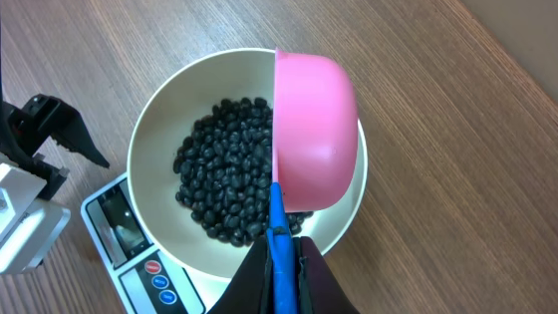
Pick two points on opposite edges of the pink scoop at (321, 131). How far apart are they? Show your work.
Physical size: about 3.4 cm
Endpoints: (273, 130), (356, 132)
Size in pixels = sqrt((356 - 273)^2 + (132 - 130)^2) = 83 px
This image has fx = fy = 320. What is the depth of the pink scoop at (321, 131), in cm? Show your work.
Distance = focal length * physical size / size in pixels = 320 * 3.4 / 83 = 13.1 cm
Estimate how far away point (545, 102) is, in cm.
35.0
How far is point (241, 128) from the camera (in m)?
0.282
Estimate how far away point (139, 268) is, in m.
0.282
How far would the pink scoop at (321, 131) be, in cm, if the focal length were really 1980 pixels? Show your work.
Distance = focal length * physical size / size in pixels = 1980 * 3.4 / 83 = 81.1 cm
